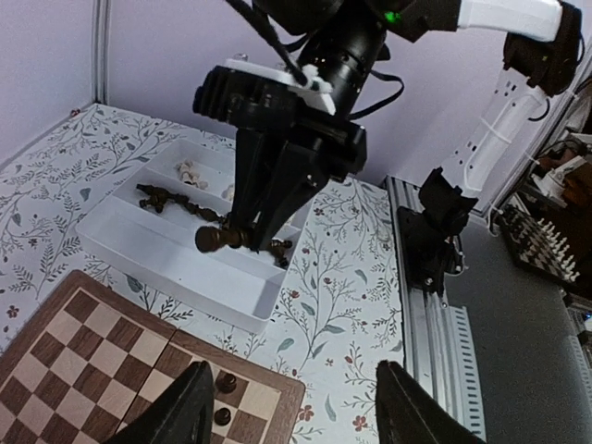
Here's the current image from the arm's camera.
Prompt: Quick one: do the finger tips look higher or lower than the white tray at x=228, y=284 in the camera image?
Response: Lower

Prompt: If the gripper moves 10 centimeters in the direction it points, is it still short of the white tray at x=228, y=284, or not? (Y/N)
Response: Y

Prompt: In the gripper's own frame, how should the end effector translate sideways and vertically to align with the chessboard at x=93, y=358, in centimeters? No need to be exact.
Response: 19 centimeters left, 14 centimeters down

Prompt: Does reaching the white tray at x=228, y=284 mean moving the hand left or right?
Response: Left

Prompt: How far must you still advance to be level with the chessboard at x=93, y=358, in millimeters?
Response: 95 millimeters

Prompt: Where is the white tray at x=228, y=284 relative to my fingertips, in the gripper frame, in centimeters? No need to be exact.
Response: 8 centimeters left, 15 centimeters down, 24 centimeters forward

